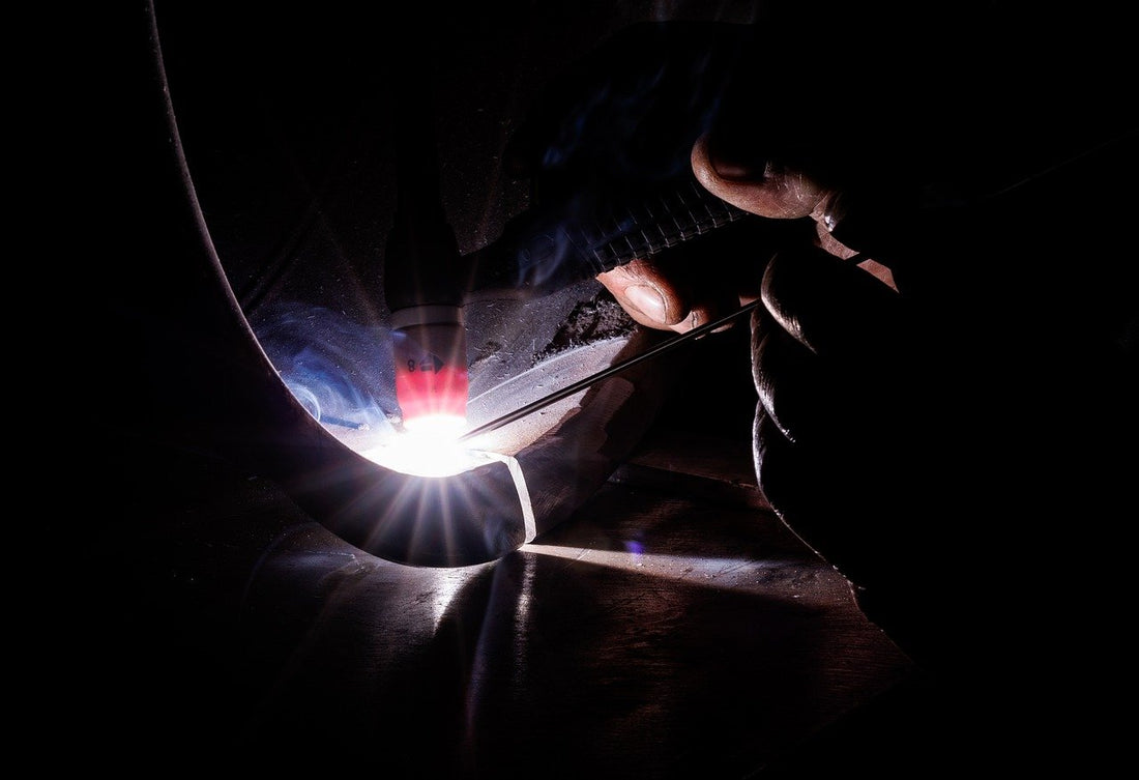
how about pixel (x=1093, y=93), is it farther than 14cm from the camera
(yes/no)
yes
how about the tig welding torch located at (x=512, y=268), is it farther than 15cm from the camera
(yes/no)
yes
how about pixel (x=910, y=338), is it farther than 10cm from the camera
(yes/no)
yes
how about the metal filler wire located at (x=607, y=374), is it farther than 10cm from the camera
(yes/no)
yes
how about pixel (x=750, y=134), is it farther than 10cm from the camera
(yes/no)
yes
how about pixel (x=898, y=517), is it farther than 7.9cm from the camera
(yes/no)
yes
